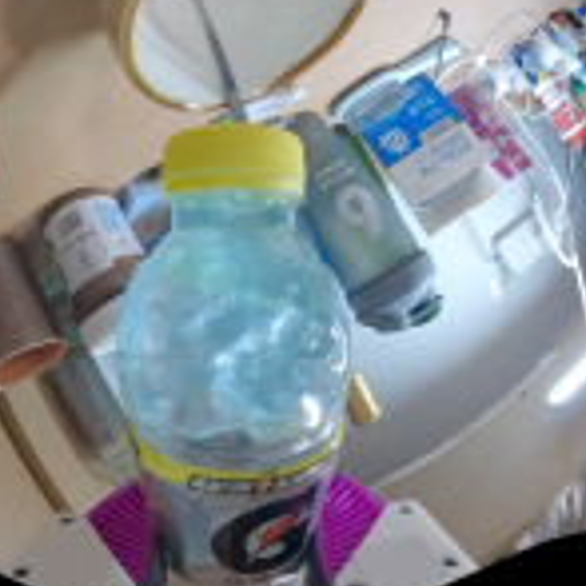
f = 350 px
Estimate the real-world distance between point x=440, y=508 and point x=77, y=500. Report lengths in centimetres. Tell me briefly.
The distance of point x=440, y=508 from point x=77, y=500 is about 41.0 centimetres.
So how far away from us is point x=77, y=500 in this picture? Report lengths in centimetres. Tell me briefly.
Point x=77, y=500 lies at roughly 22.4 centimetres from the camera.
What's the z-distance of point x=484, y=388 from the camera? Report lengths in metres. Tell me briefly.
Point x=484, y=388 has a depth from the camera of 0.587 metres.
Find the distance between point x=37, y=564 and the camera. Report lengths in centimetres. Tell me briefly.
Measured from the camera, point x=37, y=564 is 4.8 centimetres away.
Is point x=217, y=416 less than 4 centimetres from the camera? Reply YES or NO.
NO
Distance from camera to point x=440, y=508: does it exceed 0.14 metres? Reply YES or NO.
YES
